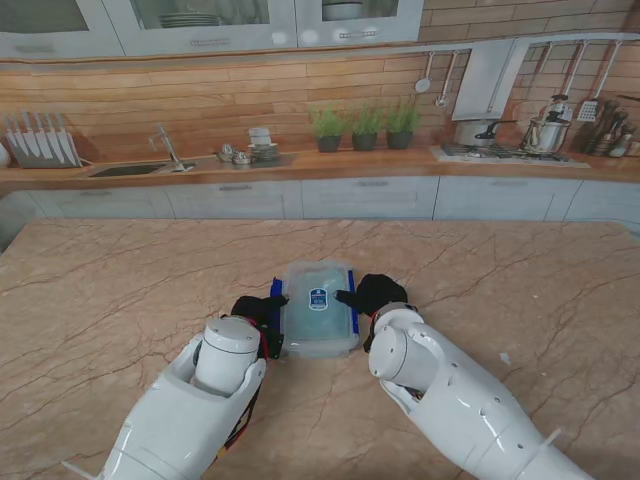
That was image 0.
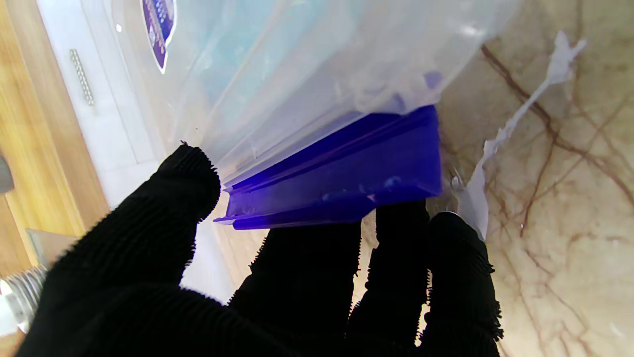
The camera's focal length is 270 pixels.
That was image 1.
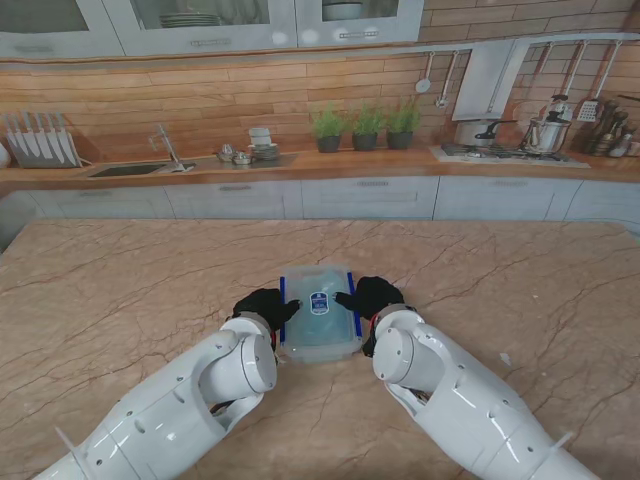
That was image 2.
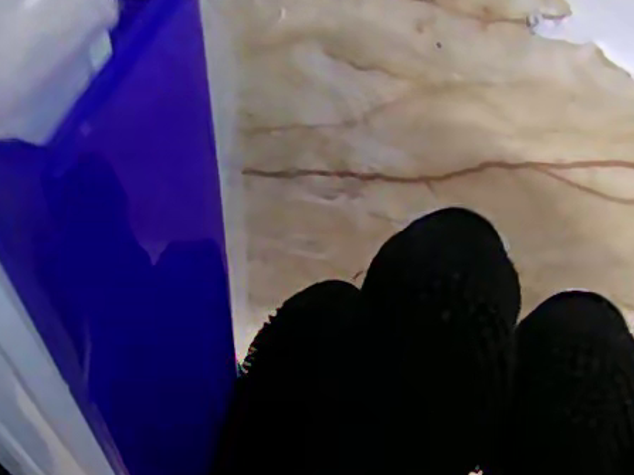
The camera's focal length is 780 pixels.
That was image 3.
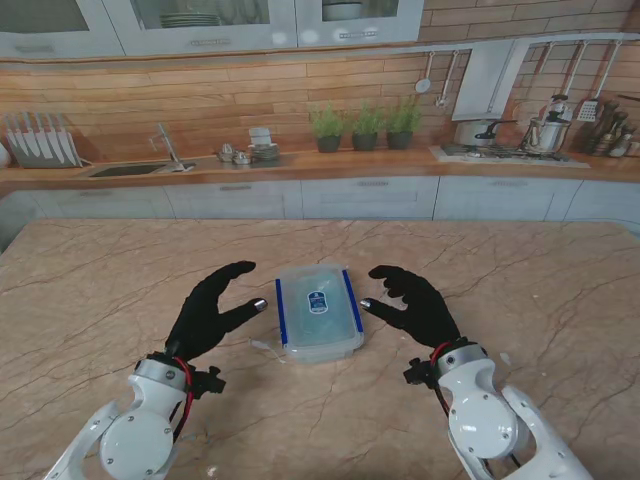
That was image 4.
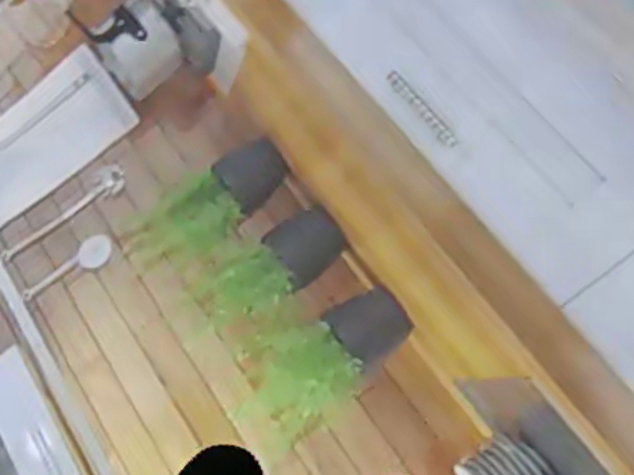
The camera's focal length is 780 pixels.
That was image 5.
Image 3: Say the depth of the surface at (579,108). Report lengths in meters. About 0.124 m
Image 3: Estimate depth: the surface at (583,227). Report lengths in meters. About 0.143 m
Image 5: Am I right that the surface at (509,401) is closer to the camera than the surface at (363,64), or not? Yes
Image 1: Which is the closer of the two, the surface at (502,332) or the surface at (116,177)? The surface at (502,332)
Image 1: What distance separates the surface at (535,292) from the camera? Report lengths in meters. About 0.096 m
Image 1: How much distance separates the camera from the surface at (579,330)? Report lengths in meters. About 0.088 m
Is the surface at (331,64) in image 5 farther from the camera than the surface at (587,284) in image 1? Yes
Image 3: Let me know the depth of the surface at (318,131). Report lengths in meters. About 0.145 m
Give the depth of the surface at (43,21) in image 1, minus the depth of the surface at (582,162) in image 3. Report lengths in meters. 0.219 m
